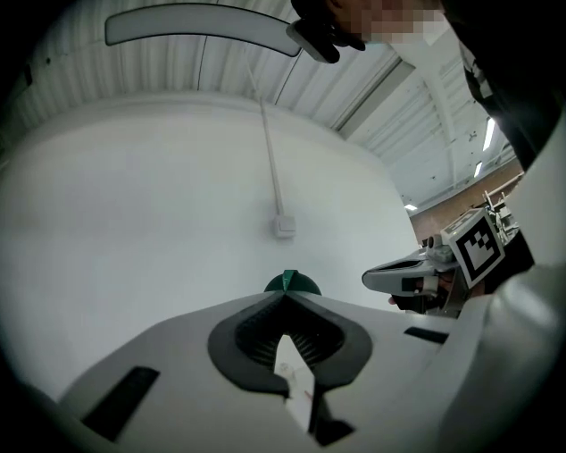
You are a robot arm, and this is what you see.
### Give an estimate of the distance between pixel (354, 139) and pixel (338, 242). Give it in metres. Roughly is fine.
Best guess: 1.49 metres.

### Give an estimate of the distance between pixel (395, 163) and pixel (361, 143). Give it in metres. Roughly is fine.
Best guess: 1.08 metres.

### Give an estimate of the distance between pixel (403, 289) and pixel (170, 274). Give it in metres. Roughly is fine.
Best guess: 0.56 metres.

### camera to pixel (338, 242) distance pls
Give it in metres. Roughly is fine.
Close to 0.70 metres.

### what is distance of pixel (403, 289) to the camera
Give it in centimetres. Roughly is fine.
It's about 13 centimetres away.

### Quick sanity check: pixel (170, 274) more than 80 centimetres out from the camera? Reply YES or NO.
NO

